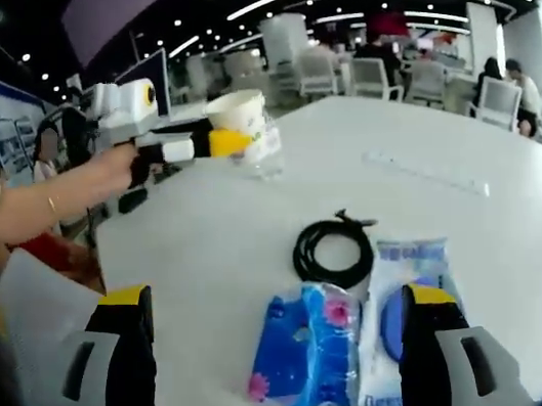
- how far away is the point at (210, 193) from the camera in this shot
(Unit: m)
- About 0.465 meters.
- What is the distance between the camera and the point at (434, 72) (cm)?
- About 169.4 centimeters.
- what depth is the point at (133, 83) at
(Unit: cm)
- About 17.3 centimeters.
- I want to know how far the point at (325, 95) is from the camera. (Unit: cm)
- About 258.6 centimeters.
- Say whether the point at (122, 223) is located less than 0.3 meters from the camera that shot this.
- No.
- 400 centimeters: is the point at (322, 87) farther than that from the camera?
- No.
